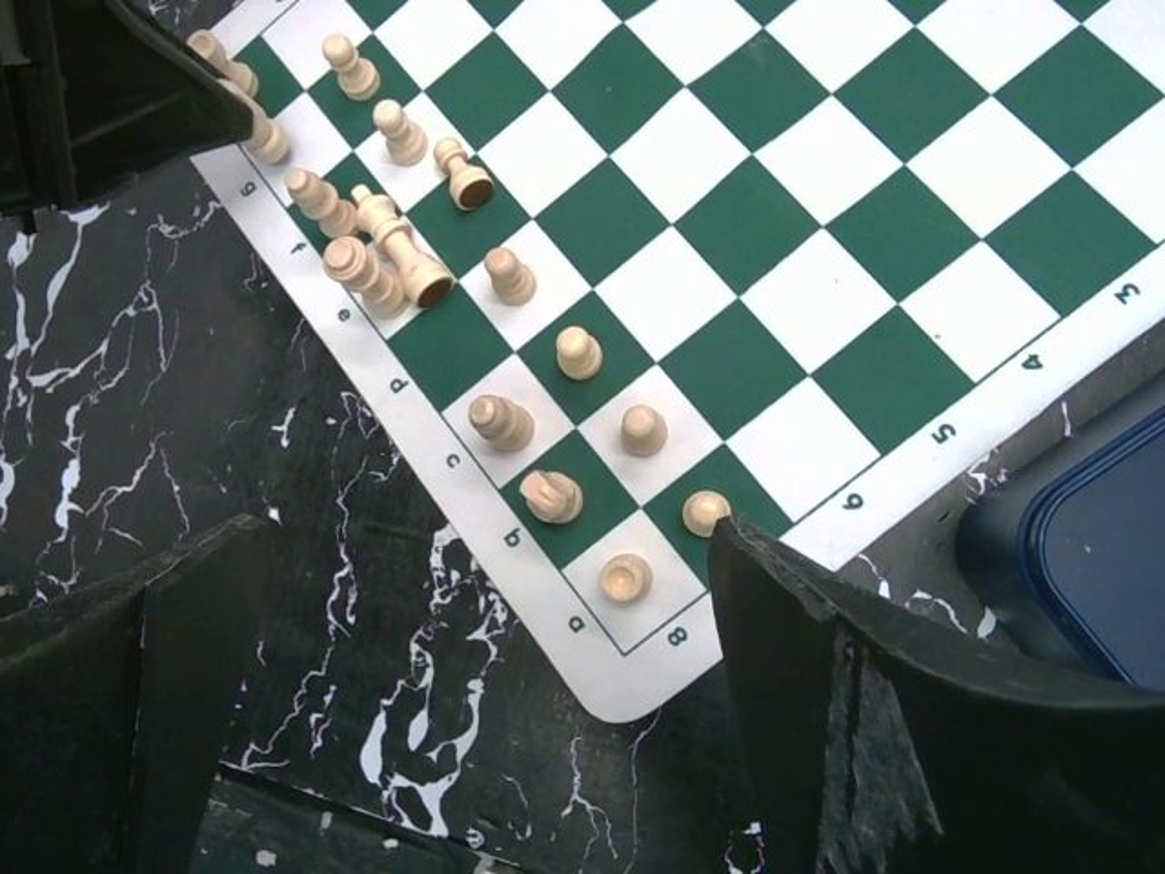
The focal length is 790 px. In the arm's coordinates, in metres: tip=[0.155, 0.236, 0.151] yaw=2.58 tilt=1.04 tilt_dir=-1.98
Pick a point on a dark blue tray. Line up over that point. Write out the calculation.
Dark blue tray: pixel (1127, 547)
Spot straight below the gripper: (595, 550)
Offset right in the picture ~ 0.166 m
Offset up in the picture ~ -0.002 m
Picture right, in the arm's axes = (cos(yaw), sin(yaw)) = (cos(2.58), sin(2.58)) = (-0.846, 0.533)
Picture up, in the arm's axes = (-sin(yaw), cos(yaw)) = (-0.533, -0.846)
Move = offset right * picture right + offset up * picture up = 0.166 * (-0.846, 0.533) + (-0.002) * (-0.533, -0.846) = (-0.139, 0.090) m
Goal = tip + move = (0.155, 0.236) + (-0.139, 0.090) = (0.016, 0.326) m
Length of the move = sqrt((-0.139)**2 + 0.090**2) = 0.166 m
Lined up already (within 0.02 m)? 0.166 >= 0.02, so no
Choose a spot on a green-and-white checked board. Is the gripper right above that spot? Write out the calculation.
Green-and-white checked board: pixel (863, 204)
Spot straight below the gripper: (595, 550)
Offset right in the picture ~ 0.097 m
Offset up in the picture ~ 0.118 m
Picture right, in the arm's axes = (cos(yaw), sin(yaw)) = (cos(2.58), sin(2.58)) = (-0.846, 0.533)
Picture up, in the arm's axes = (-sin(yaw), cos(yaw)) = (-0.533, -0.846)
Move = offset right * picture right + offset up * picture up = 0.097 * (-0.846, 0.533) + 0.118 * (-0.533, -0.846) = (-0.145, -0.048) m
Goal = tip + move = (0.155, 0.236) + (-0.145, -0.048) = (0.010, 0.188) m
Length of the move = sqrt((-0.145)**2 + (-0.048)**2) = 0.153 m
Lined up (within 0.02 m)? 0.153 >= 0.02, so no
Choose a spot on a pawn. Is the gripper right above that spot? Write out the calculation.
Pawn: pixel (468, 177)
Spot straight below the gripper: (595, 550)
Offset right in the picture ~ -0.042 m
Offset up in the picture ~ 0.137 m
Picture right, in the arm's axes = (cos(yaw), sin(yaw)) = (cos(2.58), sin(2.58)) = (-0.846, 0.533)
Picture up, in the arm's axes = (-sin(yaw), cos(yaw)) = (-0.533, -0.846)
Move = offset right * picture right + offset up * picture up = -0.042 * (-0.846, 0.533) + 0.137 * (-0.533, -0.846) = (-0.037, -0.138) m
Goal = tip + move = (0.155, 0.236) + (-0.037, -0.138) = (0.118, 0.098) m
Length of the move = sqrt((-0.037)**2 + (-0.138)**2) = 0.143 m
Lined up (within 0.02 m)? 0.143 >= 0.02, so no
